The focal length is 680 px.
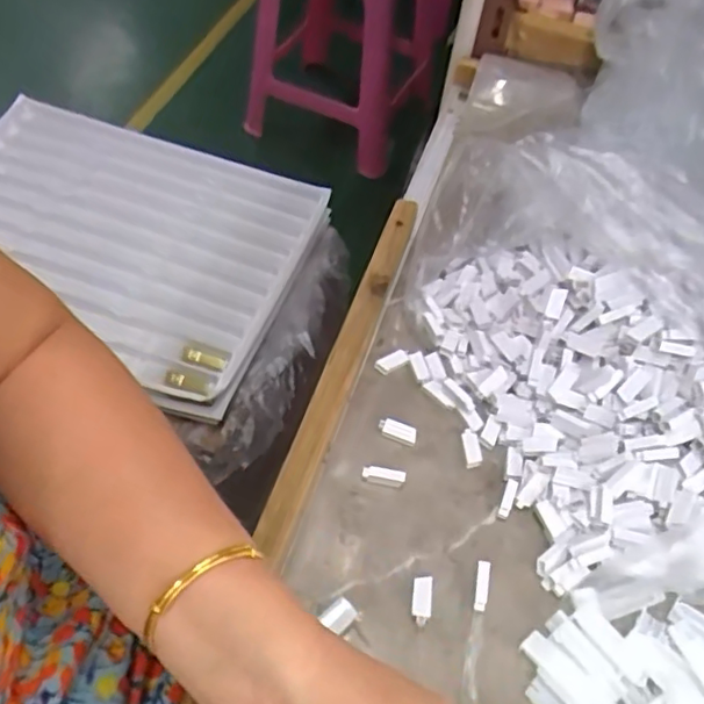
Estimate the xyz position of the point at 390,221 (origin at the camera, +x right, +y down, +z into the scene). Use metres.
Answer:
(0.030, -0.100, 0.521)

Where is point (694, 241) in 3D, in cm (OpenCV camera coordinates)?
(22.2, -7.2, 44.3)

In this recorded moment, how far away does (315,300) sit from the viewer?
29.31 inches

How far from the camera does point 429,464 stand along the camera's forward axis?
0.42m

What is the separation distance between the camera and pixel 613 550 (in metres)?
0.38

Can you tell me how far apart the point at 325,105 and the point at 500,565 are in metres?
1.40

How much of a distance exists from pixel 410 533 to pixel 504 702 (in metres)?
0.10

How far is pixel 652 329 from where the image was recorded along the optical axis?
16.61 inches

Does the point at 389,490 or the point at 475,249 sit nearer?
the point at 389,490

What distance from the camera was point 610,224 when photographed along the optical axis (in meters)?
0.45

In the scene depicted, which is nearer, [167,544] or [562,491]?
[167,544]

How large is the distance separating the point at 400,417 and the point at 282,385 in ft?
0.85

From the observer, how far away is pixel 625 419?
0.41 metres

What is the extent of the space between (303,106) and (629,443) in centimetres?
140.2

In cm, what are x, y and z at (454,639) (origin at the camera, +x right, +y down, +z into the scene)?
(5.4, 15.2, 36.1)

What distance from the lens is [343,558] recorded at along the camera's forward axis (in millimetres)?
382

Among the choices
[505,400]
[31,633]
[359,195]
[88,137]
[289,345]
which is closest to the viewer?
[31,633]

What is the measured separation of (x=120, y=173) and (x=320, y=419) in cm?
53.4

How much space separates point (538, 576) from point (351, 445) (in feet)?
0.44

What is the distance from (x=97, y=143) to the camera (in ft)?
2.70

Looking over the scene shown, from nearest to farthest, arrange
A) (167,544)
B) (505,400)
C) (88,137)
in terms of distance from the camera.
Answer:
(167,544) < (505,400) < (88,137)

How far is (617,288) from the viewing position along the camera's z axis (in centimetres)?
44.1

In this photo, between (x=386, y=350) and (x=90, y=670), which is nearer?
(x=90, y=670)
